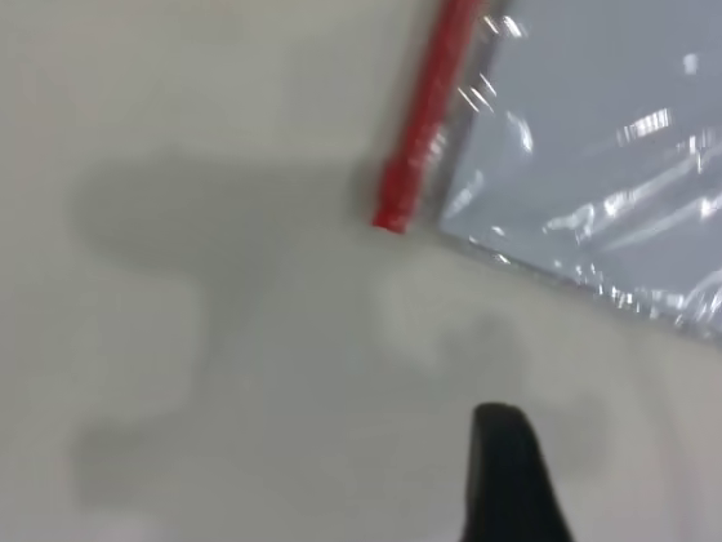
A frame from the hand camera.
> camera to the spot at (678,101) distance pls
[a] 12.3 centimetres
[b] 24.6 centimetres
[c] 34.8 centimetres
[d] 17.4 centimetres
[b] 24.6 centimetres
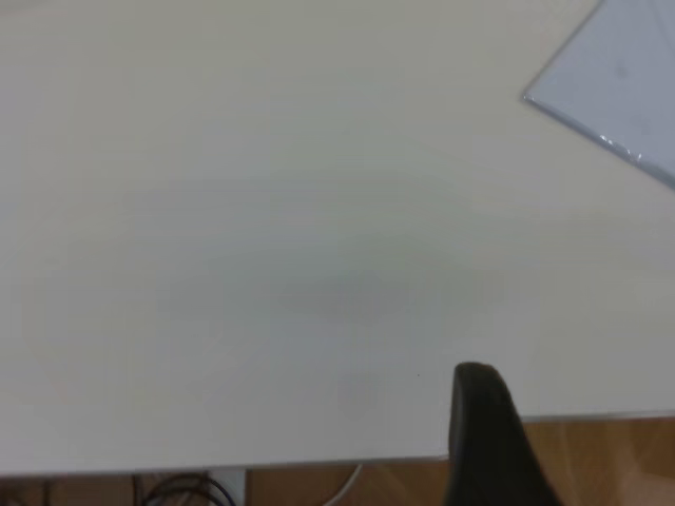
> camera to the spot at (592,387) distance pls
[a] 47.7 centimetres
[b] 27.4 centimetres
[a] 47.7 centimetres
